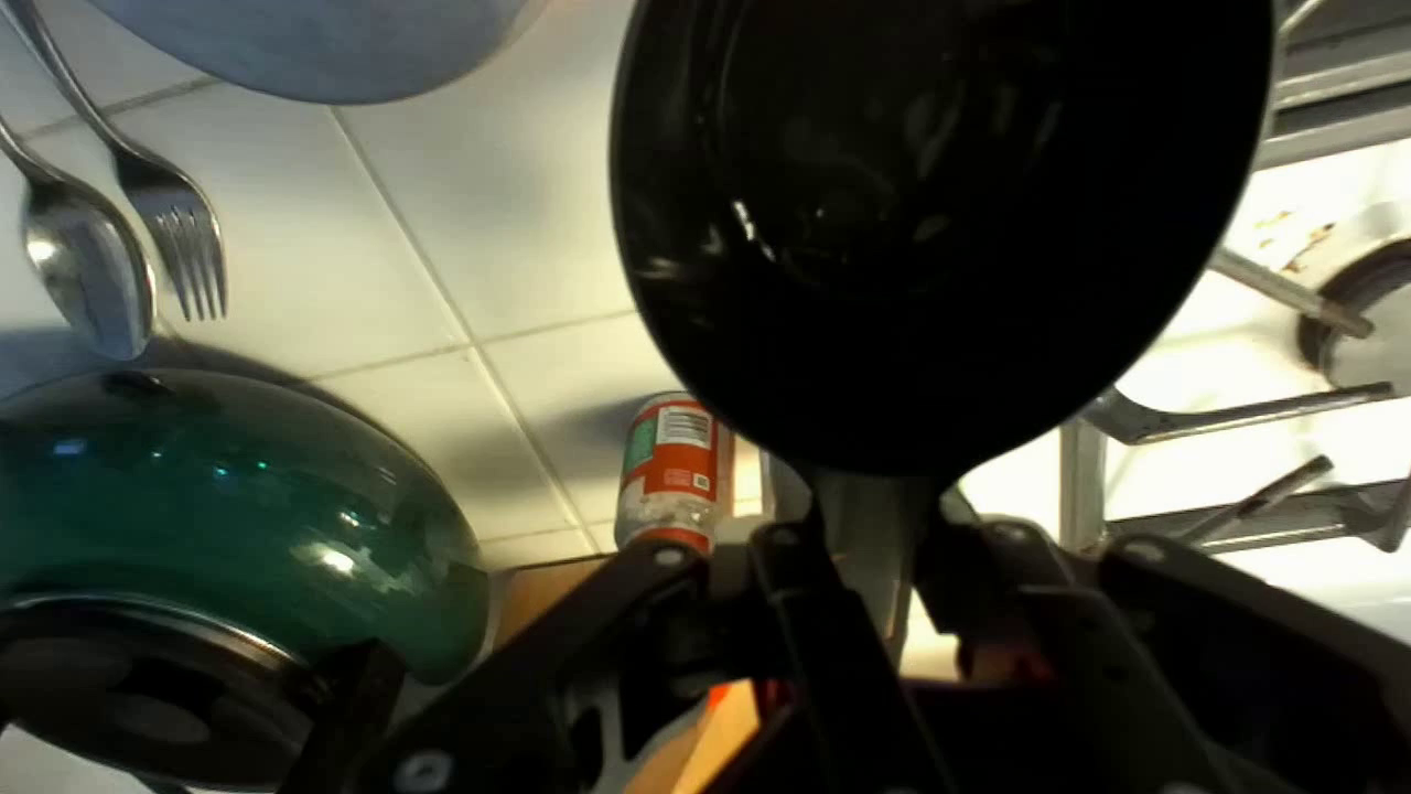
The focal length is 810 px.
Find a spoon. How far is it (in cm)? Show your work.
Position in the image: (81, 240)
Endpoints: (30, 258), (117, 210)
Apparent size = √((117 - 30)² + (258 - 210)²) = 99 px
Actual size ≈ 3.4 cm
Distance = focal length · actual size / apparent size = 810 · 3.4 / 99 = 27.8 cm
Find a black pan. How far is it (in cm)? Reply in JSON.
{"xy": [928, 180], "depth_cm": 15.5}
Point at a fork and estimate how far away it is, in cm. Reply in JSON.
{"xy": [169, 200], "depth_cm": 26.8}
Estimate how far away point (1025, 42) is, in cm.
13.6
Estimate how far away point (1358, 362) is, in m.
0.30
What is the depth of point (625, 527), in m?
0.29
